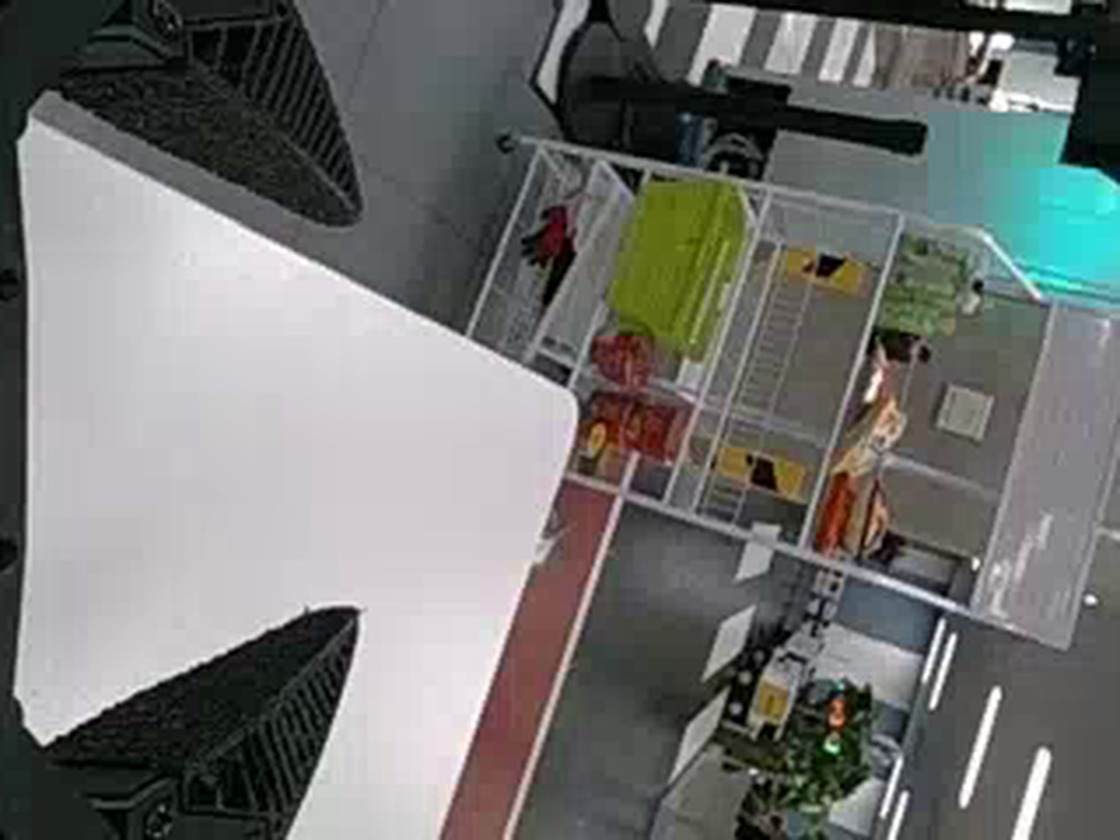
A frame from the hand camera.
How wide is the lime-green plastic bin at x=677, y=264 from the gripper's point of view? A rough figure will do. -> 0.3 meters.
